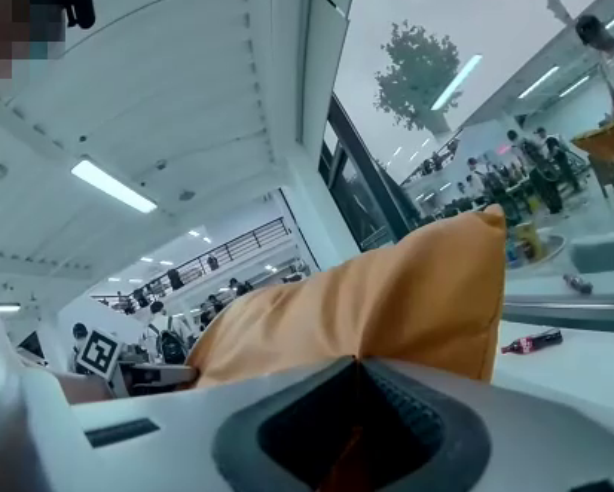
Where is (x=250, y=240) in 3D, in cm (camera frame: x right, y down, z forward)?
(-118.4, -12.2, 480.6)

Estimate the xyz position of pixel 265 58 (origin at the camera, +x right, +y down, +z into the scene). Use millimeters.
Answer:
(-394, -1433, 1490)

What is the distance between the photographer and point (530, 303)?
0.685 metres

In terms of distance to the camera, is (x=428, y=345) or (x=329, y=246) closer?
(x=428, y=345)

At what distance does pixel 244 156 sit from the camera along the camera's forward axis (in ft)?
9.667

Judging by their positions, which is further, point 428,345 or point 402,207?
point 402,207

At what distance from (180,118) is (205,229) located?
10.374 ft

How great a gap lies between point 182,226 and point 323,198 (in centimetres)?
233.0

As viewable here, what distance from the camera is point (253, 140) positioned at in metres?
2.707

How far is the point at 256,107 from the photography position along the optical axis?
221.4 cm

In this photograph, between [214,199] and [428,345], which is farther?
[214,199]

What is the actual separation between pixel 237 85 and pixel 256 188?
69.51 inches

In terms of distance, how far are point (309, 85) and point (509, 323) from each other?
2.131 metres

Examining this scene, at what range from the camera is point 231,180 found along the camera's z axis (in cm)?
334.3

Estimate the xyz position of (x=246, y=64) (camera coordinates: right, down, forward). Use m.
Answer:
(-0.603, -1.545, 1.681)

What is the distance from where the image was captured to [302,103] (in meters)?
1.999

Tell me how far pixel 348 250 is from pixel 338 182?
2.441 feet

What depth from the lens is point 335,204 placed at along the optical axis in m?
2.471

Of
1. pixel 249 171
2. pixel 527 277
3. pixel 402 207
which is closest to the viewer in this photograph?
pixel 527 277

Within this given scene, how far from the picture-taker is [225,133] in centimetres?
238.5

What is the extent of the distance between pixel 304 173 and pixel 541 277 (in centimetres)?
239.7

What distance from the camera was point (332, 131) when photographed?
1.820 meters

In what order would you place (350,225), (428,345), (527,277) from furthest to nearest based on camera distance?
(350,225)
(527,277)
(428,345)
